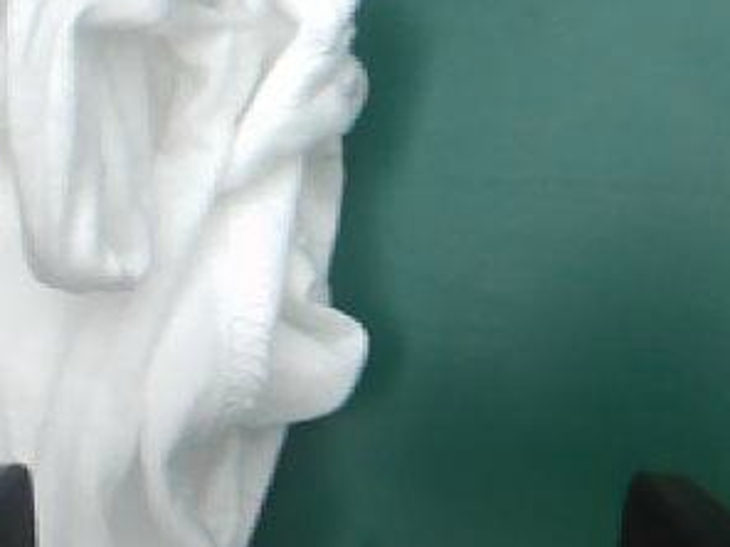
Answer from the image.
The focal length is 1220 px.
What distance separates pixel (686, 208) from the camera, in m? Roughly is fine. Close to 0.20 m.
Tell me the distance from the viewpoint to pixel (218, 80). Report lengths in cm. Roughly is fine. Estimated at 18 cm.
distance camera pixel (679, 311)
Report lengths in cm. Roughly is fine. 20 cm, roughly.
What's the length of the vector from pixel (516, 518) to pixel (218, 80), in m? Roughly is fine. Somewhere around 0.09 m.
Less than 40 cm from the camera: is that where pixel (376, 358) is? yep
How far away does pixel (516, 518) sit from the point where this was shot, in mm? Close to 207 mm.
